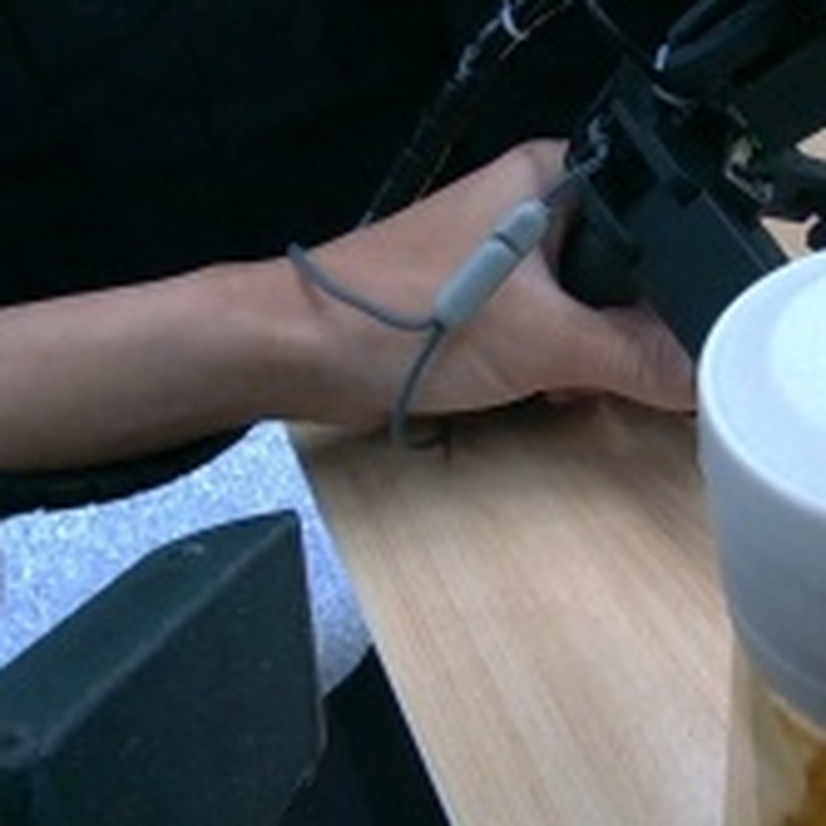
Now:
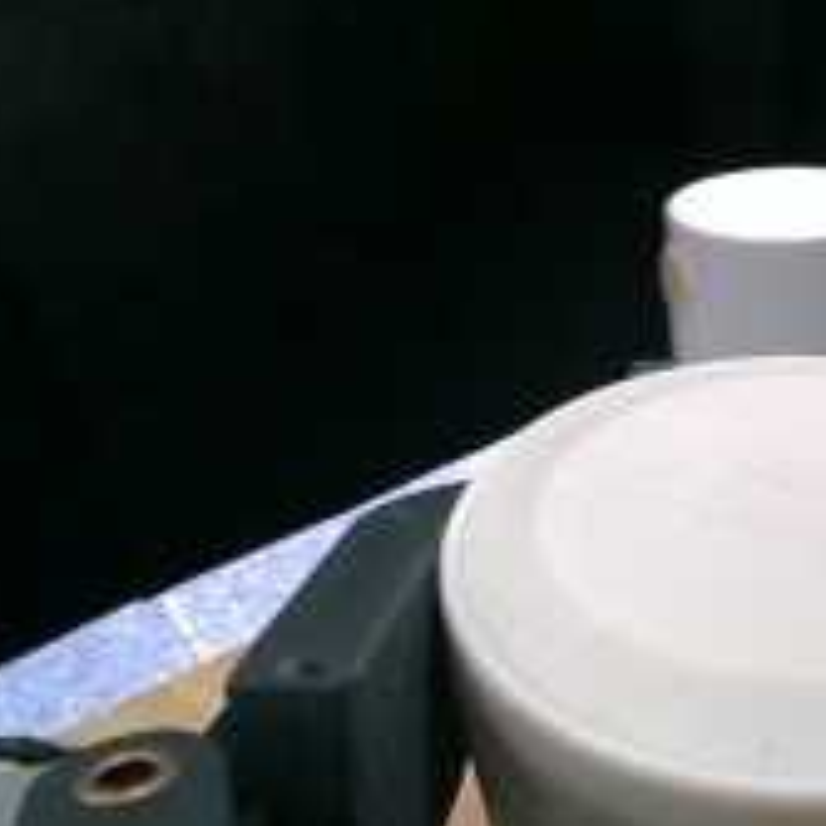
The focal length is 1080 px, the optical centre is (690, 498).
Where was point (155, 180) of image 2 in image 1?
out of view
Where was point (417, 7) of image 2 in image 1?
out of view
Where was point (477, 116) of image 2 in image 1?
out of view
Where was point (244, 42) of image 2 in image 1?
out of view
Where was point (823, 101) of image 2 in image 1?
out of view
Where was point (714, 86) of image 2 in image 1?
out of view
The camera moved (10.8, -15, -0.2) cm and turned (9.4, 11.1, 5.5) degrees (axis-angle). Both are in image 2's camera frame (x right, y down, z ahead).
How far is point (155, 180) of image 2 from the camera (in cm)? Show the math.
In image 1: out of view, so can't triangulate
Depth by eye ≈ 92.5 cm
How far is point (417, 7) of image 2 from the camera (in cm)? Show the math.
In image 1: out of view, so can't triangulate
Depth by eye ≈ 100.3 cm
